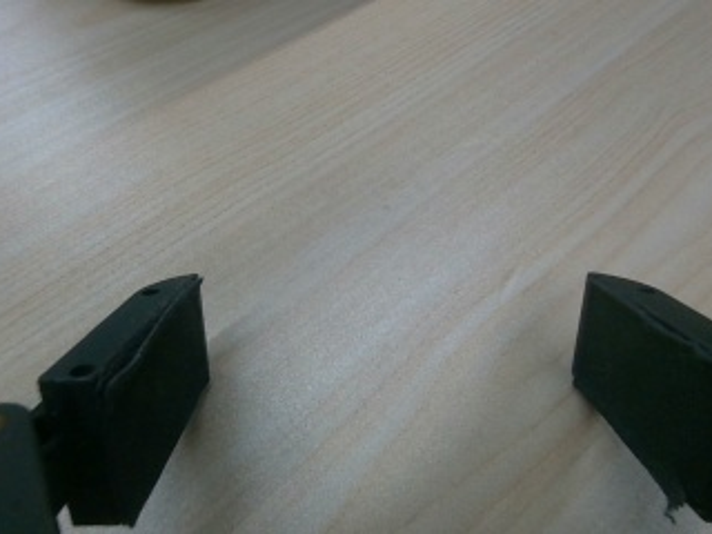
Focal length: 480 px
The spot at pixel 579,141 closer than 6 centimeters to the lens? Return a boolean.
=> False
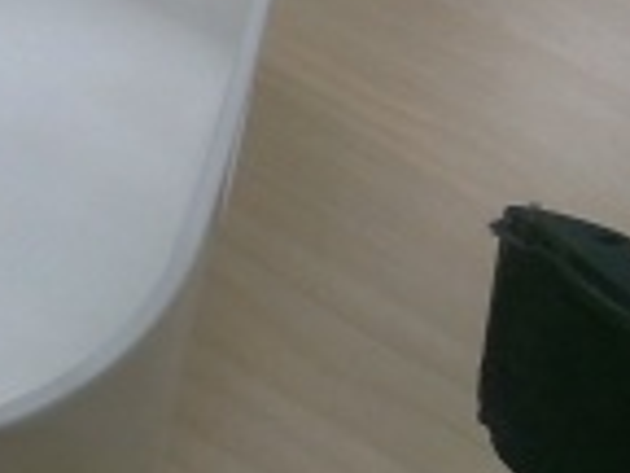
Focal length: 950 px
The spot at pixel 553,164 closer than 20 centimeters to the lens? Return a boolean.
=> False
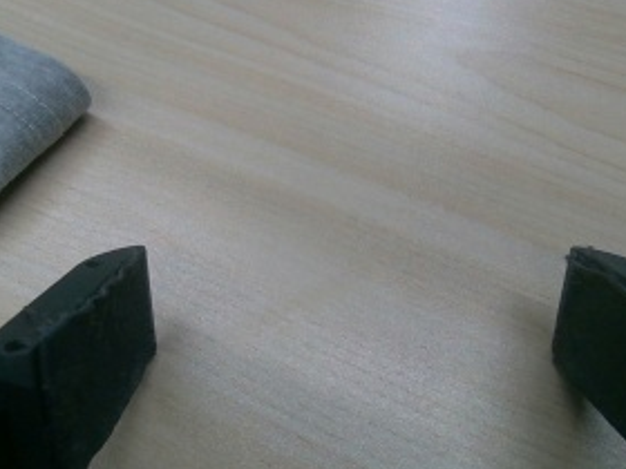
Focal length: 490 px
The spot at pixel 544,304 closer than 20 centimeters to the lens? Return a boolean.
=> True
